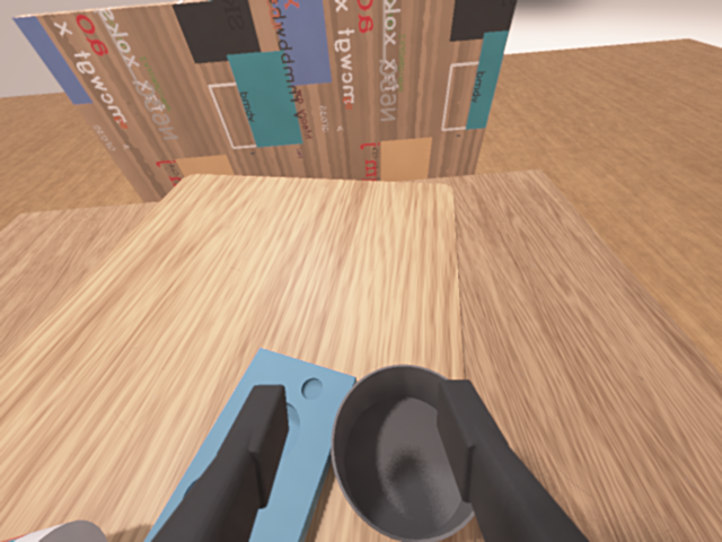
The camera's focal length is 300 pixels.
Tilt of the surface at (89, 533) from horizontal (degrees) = 90
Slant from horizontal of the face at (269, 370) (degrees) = 0
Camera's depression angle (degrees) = 48
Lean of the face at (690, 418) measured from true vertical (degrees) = 90
